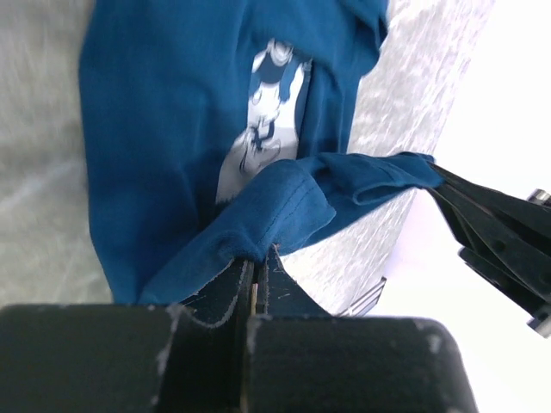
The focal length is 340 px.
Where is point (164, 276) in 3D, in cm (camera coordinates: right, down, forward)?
(-5.5, 3.4, 16.9)

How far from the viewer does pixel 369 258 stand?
24.16 inches

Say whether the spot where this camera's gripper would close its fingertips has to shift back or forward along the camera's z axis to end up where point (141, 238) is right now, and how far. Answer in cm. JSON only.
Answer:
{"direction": "forward", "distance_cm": 4.3}

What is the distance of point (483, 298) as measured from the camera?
66.1cm

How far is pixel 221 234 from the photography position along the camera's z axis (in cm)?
13.9

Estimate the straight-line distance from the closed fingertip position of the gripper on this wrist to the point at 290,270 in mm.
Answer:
243

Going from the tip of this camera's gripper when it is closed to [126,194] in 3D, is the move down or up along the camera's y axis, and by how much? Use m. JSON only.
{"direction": "up", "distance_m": 0.025}

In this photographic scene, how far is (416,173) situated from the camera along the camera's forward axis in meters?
0.24

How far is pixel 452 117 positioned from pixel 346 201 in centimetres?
53.9

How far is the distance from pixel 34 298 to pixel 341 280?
445 mm

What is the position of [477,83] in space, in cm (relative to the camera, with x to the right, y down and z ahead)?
(37.3, -23.1, 61.2)

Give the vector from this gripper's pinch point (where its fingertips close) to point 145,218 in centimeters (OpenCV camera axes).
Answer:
(-6.6, -1.2, 3.9)

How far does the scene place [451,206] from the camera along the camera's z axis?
0.26 meters

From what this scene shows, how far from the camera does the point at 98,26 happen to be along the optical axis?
0.453 feet

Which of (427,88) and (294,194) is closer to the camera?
(294,194)

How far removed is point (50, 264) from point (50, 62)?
9.8cm

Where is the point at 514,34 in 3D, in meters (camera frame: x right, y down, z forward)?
(0.411, -0.298, 0.571)

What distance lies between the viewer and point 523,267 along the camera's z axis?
19.8 cm

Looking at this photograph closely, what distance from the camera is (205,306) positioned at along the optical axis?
77mm

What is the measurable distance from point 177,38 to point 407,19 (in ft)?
0.97

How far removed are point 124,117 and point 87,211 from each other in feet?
0.18

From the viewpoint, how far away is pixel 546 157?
568 millimetres

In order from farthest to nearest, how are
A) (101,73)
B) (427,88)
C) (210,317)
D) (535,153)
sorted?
(535,153), (427,88), (101,73), (210,317)

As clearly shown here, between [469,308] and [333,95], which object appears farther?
[469,308]

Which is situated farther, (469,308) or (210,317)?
(469,308)

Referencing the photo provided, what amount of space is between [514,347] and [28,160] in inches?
31.75

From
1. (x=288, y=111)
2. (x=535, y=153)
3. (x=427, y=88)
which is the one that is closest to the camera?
(x=288, y=111)
